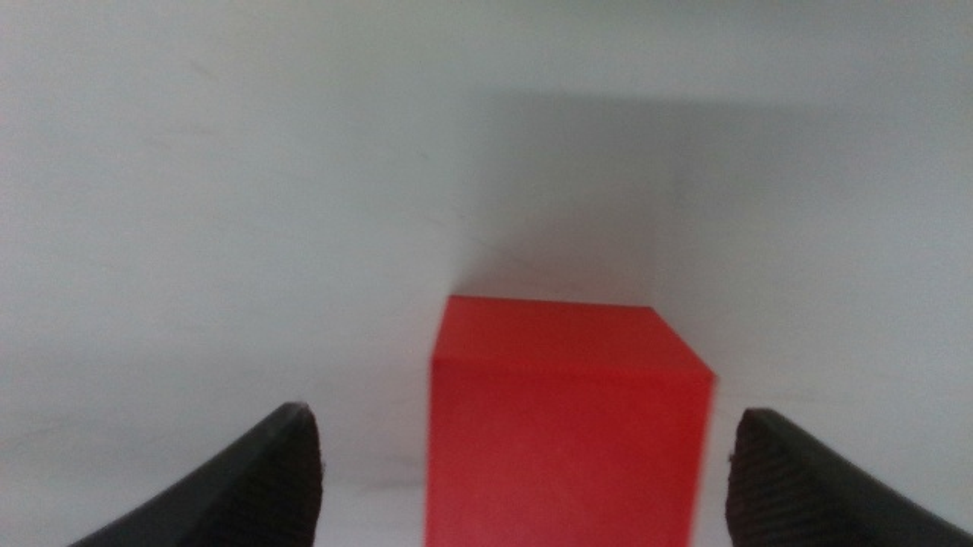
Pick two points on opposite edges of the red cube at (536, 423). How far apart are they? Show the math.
Real size: about 4.9 cm
Endpoints: (429, 420), (706, 429)
Apparent size = sqrt((706 - 429)^2 + (429 - 420)^2) = 277 px
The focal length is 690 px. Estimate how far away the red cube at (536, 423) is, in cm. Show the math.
Depth = focal length * real size / apparent size = 690 * 4.9 / 277 = 12.2 cm
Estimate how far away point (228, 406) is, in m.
0.163
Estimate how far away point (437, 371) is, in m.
0.114
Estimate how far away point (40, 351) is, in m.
0.160
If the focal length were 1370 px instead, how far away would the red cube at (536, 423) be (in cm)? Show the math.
Depth = focal length * real size / apparent size = 1370 * 4.9 / 277 = 24.2 cm
